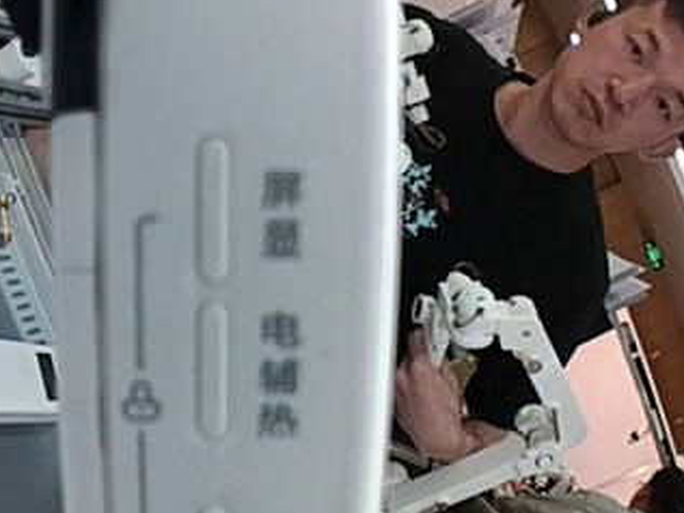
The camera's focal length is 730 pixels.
Determine the distance from the remote at pixel (225, 266) to the surface at (70, 315). (Unit: centimetres) Leave out the unit. -> 1.2
What distance is the remote at pixel (225, 266) from the camera at? (Unit: centimetres) Leave out the unit. -> 4.9
Say the depth of the surface at (566, 100). (Unit: centimetres) Leave out the unit. -> 77.7
Estimate the distance between the camera and the surface at (18, 423). (Unit: centimetres) Leave out the unit. -> 49.1
Please identify which of the surface at (456, 268) and the surface at (70, 315) is nearest the camera. -> surface at (70, 315)
Which would the camera see as farther away: the surface at (208, 186) or the surface at (575, 501)? -> surface at (575, 501)
Give the depth of the surface at (22, 458) relative to the camera. (Unit: centimetres) Leave out the unit. -> 48.1
